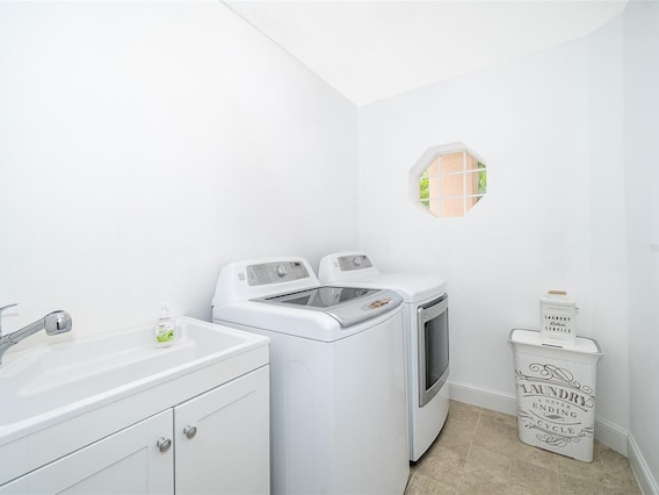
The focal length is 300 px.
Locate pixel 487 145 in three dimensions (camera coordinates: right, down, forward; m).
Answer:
(1.20, -0.77, 2.32)

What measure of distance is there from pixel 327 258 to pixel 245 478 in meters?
1.35

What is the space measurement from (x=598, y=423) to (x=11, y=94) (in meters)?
3.35

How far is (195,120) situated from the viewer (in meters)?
1.51

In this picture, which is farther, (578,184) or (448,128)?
(448,128)

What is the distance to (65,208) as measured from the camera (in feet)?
3.53

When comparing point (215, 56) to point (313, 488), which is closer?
point (313, 488)

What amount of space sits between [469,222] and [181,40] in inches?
86.9

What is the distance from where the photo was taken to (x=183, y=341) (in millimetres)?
1283

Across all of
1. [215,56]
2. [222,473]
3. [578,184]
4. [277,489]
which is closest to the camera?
[222,473]

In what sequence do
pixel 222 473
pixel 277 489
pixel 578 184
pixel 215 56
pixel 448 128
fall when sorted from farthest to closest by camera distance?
1. pixel 448 128
2. pixel 578 184
3. pixel 215 56
4. pixel 277 489
5. pixel 222 473

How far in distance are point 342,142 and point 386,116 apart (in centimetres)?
48

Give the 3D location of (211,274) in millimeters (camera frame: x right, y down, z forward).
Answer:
(-628, 144, 1570)

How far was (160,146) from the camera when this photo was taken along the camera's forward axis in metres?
1.37

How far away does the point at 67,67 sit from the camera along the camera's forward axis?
1.08 meters

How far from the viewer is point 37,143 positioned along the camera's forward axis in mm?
1010

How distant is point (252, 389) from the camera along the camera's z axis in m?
1.06

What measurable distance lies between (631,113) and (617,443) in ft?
6.34

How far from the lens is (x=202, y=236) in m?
1.54

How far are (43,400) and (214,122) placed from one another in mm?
1372

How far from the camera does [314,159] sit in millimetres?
2351

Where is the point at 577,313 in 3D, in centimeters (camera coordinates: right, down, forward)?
(160, 43, 200)
